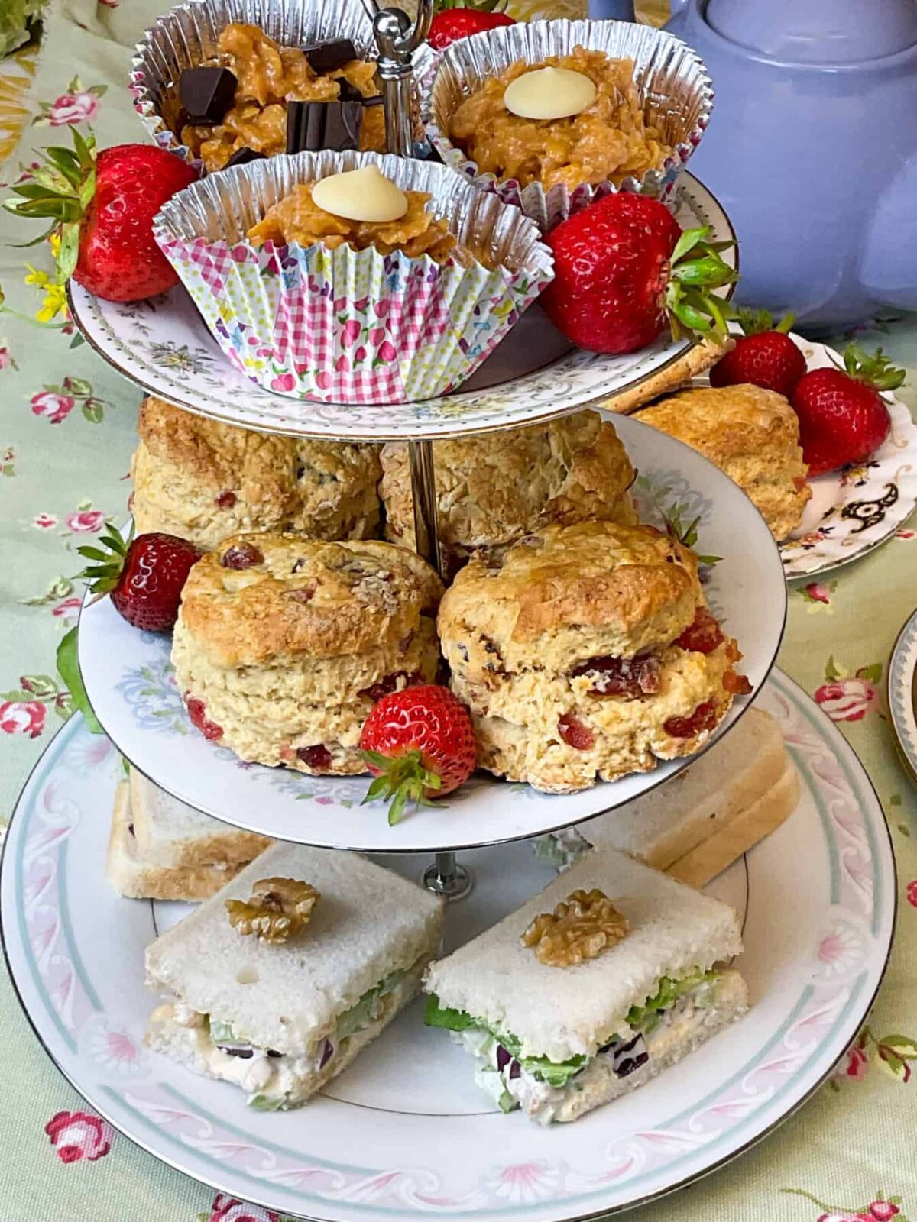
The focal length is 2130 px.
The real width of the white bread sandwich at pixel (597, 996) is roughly 3.4 in.
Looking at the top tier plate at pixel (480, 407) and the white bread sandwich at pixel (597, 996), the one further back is the white bread sandwich.
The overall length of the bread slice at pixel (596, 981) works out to 3.4 in.
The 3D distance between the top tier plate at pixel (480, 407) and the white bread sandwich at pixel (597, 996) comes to 7.0 in.
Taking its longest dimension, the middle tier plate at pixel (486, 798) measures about 6.8 in.
